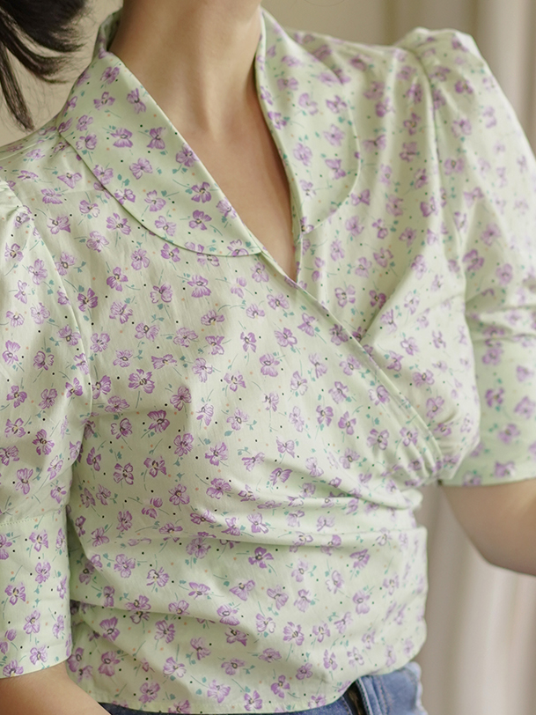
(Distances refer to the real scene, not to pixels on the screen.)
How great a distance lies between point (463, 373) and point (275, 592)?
25cm

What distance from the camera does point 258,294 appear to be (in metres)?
1.21

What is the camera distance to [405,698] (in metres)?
1.26

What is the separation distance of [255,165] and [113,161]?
0.43 feet

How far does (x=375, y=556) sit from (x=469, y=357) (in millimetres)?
192

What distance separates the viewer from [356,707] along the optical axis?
1209mm

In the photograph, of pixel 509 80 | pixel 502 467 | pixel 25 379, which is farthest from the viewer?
pixel 509 80

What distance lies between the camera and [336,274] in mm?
1250

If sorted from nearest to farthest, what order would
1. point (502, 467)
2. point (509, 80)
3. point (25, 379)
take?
point (25, 379), point (502, 467), point (509, 80)

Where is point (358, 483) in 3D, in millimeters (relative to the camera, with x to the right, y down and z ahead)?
(71, 98, 1213)

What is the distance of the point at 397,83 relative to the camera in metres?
1.36

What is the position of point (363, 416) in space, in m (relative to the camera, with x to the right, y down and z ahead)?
(0.08, 0.05, 1.22)

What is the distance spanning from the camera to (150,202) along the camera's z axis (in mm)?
1207

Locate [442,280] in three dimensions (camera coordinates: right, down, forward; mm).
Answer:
(144, -64, 1286)

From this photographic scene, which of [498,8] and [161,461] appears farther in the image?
[498,8]

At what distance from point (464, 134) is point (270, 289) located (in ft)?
0.79

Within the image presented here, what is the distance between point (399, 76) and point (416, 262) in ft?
0.65

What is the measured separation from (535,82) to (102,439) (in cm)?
118

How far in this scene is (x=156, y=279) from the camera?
1181mm

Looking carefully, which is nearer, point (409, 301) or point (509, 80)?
point (409, 301)

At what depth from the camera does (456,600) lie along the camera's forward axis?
2.16 meters

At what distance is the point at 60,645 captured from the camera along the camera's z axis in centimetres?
113

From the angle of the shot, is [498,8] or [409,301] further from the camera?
[498,8]
